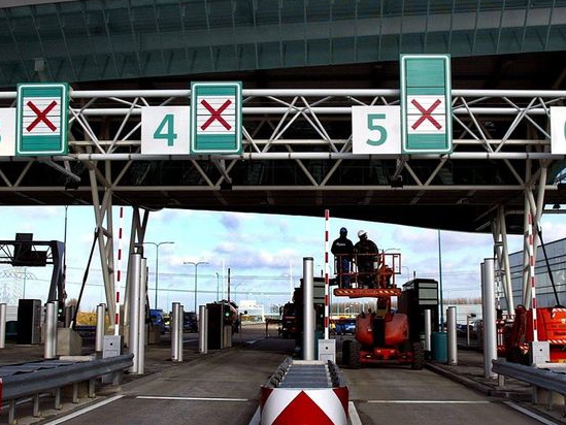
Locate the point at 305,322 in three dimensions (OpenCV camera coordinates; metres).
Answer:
(0.36, 1.73, 12.35)

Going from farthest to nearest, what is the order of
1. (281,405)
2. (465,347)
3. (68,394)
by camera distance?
(465,347) → (68,394) → (281,405)

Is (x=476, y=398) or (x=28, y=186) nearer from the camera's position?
(x=476, y=398)

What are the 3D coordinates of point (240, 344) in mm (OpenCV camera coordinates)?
(-2487, 7735, 46042)

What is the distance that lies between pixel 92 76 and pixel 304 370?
55.9ft

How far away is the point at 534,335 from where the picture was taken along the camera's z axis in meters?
16.6

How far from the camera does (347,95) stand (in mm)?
19913

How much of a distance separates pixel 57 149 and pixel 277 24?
846 centimetres

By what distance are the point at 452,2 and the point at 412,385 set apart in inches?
444

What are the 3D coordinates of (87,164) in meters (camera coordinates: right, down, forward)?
(-6.14, -1.50, 24.55)

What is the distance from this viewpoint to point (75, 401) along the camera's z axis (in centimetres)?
1364

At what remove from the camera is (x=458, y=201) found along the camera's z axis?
31909 mm

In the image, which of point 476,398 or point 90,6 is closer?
point 476,398

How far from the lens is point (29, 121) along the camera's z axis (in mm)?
19098

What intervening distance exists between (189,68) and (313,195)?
30.5ft

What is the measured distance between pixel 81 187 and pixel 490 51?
1559cm

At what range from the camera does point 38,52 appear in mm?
25439

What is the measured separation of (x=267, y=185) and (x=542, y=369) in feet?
56.1

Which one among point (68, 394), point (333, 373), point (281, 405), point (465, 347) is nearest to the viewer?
point (281, 405)

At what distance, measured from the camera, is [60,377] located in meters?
11.9

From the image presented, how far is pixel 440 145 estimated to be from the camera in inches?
722

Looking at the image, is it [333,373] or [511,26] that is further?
[511,26]

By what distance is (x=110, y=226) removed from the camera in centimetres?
2846
